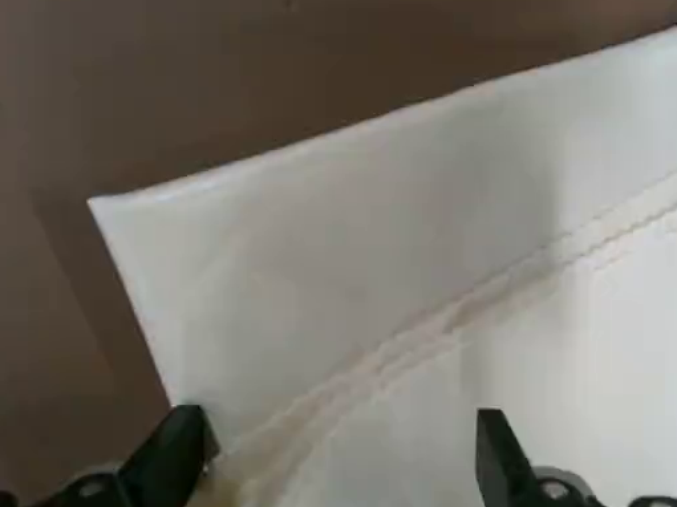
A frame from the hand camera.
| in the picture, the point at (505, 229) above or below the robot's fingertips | above |
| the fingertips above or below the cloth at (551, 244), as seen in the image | below |
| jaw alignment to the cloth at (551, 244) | 7 cm right, then 5 cm up |
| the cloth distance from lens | 19 cm |
